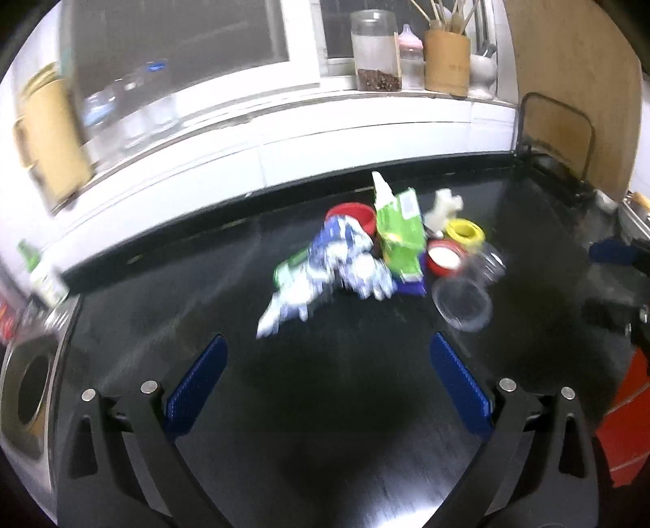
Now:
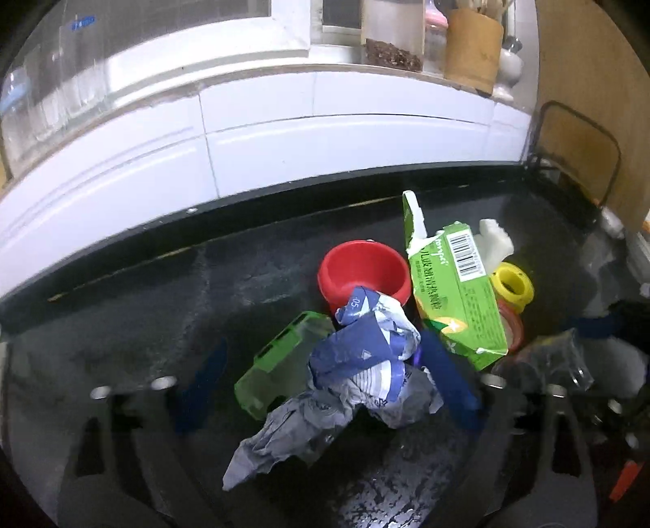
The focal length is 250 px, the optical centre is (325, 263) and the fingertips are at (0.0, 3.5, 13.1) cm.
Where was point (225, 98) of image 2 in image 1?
[268, 123]
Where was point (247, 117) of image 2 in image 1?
[283, 134]
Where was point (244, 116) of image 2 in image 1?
[281, 134]
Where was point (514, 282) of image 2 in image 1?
[468, 232]
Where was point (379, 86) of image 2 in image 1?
[369, 106]
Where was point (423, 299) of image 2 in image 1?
[381, 228]
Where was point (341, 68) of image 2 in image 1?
[340, 97]
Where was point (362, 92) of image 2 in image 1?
[357, 112]
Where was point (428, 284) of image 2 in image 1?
[385, 221]
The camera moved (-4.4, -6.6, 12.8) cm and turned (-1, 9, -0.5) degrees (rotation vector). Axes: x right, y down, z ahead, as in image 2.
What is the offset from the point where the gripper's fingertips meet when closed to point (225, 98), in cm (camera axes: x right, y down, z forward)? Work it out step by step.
Same point in image 1: (268, 123)
Lens distortion: too large to triangulate
Estimated depth ≈ 18.2 cm
Right of the camera ≈ -9.3 cm
Down from the camera ≈ -15.4 cm
From the fingertips = (right, down, depth) − fingertips = (-9.3, -15.4, 18.2) − (0.0, 3.5, 13.1) = (-9.3, -18.9, 5.1) cm
If I closed now, would that point be between the fingertips? no
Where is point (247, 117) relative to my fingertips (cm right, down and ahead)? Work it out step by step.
Same point in image 1: (283, 134)
Lens distortion: too large to triangulate
Estimated depth ≈ 20.4 cm
Right of the camera ≈ -7.6 cm
Down from the camera ≈ -14.2 cm
From the fingertips = (right, down, depth) − fingertips = (-7.6, -14.2, 20.4) − (0.0, 3.5, 13.1) = (-7.6, -17.7, 7.3) cm
If I closed now, would that point be between the fingertips? no
